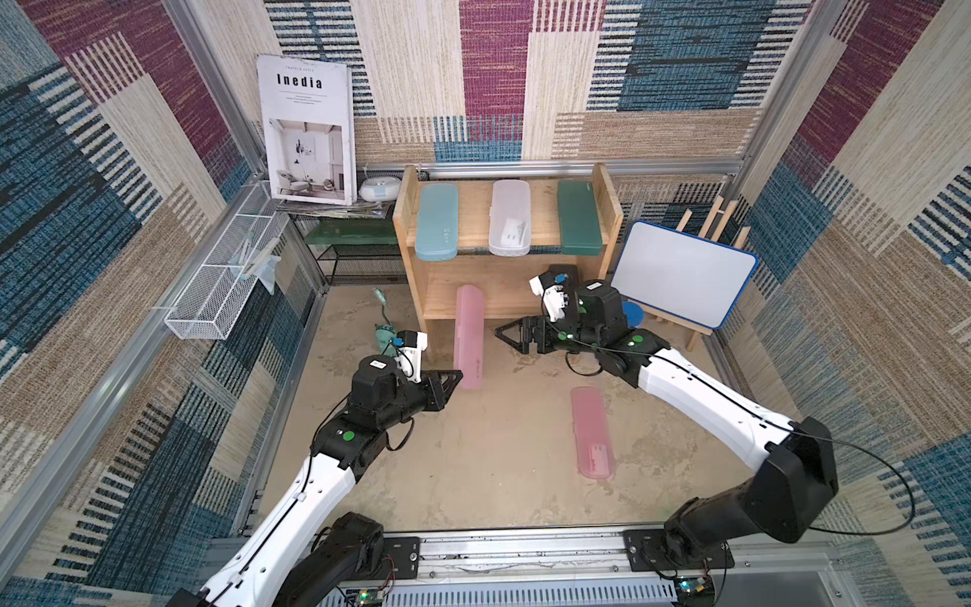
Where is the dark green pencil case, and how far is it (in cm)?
(580, 233), 69.9 cm
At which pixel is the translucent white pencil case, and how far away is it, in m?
(509, 222), 0.704 m
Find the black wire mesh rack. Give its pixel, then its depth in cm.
(342, 263), 120.6 cm
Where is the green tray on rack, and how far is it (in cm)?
(329, 231), 100.4 cm
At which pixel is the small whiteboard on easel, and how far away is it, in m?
(693, 283), 0.929 m
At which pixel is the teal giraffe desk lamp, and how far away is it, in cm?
(380, 296), 87.2 cm
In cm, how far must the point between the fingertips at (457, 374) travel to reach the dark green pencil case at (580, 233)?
35.3
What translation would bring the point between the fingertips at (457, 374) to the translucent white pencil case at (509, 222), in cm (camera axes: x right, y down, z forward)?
10.0, -28.7, -4.9
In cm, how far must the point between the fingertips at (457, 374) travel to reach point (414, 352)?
11.1
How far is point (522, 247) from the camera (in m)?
0.668
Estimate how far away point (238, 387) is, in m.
0.867
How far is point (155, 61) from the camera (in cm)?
66.1
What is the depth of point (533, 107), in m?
0.862
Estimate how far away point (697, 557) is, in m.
0.691
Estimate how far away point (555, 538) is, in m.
0.783
